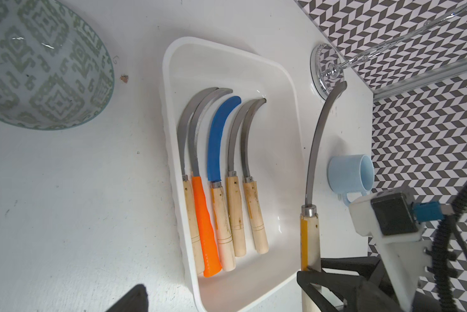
range to the white tray near (275, 149) from gripper tips - 37.1 cm
